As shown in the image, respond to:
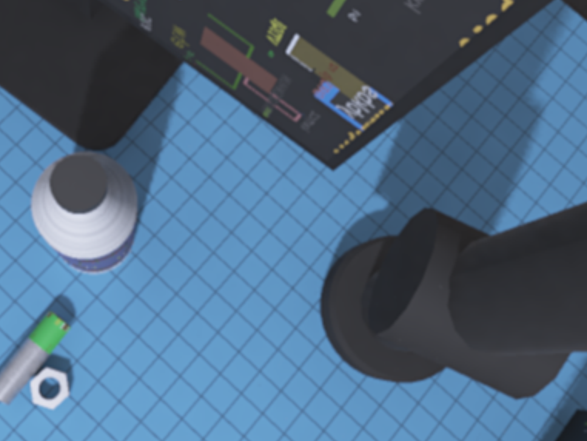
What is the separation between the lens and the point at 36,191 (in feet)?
1.348

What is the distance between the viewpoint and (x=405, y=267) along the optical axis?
44.8 cm

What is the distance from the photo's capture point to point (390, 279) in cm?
46.5

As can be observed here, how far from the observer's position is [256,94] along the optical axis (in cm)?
47.7

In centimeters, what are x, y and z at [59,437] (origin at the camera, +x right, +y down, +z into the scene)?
(-17.4, 16.0, 53.0)

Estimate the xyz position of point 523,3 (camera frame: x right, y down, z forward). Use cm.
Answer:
(8.2, -7.8, 26.4)

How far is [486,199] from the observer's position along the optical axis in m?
0.637

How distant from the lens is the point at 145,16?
471 mm

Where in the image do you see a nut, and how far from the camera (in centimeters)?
[40,397], 51.8 centimeters

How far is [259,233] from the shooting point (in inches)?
23.12

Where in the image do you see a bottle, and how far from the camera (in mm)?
(79, 198), 363 mm

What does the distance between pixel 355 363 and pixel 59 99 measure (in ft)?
1.013

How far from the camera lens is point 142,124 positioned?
0.579 m
